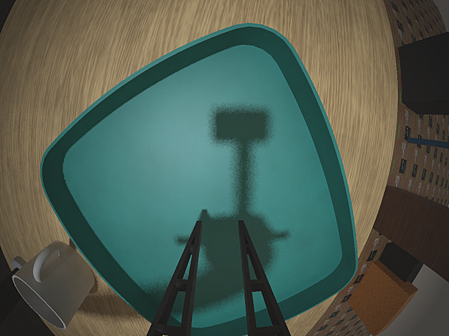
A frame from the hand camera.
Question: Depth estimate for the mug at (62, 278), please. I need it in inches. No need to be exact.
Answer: ~5 inches.

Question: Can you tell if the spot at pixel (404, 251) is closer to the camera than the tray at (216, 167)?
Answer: No.

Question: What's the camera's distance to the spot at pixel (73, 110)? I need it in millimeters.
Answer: ~142 millimeters.

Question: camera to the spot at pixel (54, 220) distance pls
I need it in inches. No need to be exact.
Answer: ~6 inches.

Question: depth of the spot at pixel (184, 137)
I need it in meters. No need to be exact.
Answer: ~0.15 meters.

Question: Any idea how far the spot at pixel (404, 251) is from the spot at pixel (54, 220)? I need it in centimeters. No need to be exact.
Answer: ~252 centimeters.

